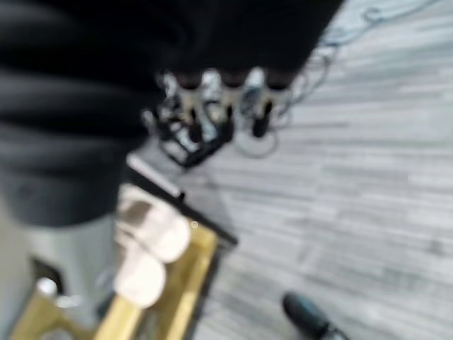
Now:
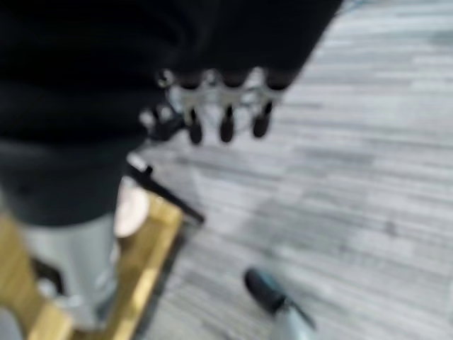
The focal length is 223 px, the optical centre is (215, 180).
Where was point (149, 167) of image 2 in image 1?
[182, 193]
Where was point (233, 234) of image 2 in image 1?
[267, 256]
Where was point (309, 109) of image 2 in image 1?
[336, 128]
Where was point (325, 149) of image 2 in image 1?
[357, 168]
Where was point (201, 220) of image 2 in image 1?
[234, 243]
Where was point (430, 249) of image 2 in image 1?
out of view
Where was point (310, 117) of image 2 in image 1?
[337, 136]
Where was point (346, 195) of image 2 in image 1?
[384, 213]
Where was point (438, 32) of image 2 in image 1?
out of view
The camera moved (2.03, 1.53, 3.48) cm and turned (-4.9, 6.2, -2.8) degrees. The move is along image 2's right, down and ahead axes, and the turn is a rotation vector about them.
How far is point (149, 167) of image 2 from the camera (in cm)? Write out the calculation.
Same point in image 1: (182, 193)
Lens distortion: small
Without the rotation = (182, 193) rotated by (4.9, -6.2, 2.8) degrees = (157, 172)
Disparity in x = 157 - 149 = 8 px, too small to triangulate
Estimated depth ≈ 94.8 cm
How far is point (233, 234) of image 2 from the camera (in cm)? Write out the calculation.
Same point in image 1: (267, 256)
Lens distortion: small
Without the rotation = (267, 256) rotated by (4.9, -6.2, 2.8) degrees = (238, 236)
Disparity in x = 238 - 233 = 5 px, too small to triangulate
Estimated depth ≈ 70.9 cm
